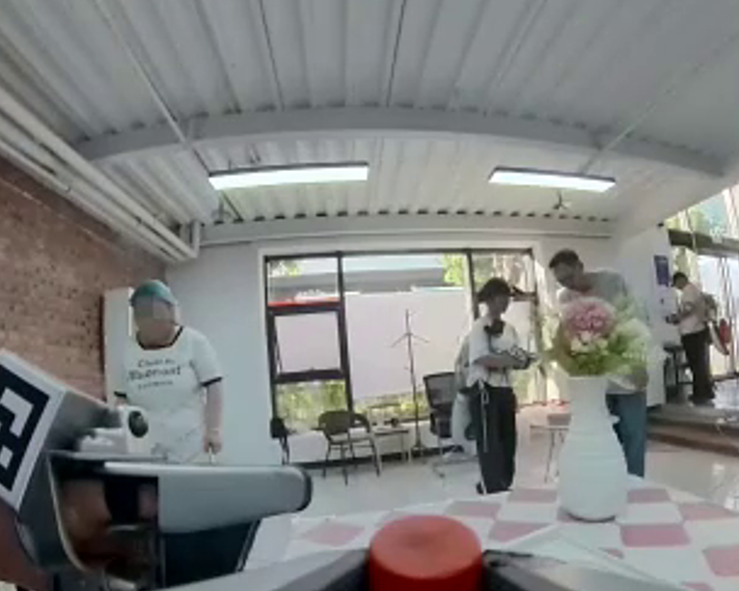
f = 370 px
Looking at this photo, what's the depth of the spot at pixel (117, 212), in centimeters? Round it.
About 296 cm from the camera.
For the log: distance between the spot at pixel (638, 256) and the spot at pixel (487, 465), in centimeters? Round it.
Close to 435 cm.
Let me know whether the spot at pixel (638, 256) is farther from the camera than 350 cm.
Yep.
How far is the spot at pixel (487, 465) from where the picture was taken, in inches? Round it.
Close to 81 in.
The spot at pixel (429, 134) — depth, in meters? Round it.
Close to 2.71 m.
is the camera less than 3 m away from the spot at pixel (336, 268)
Nope.
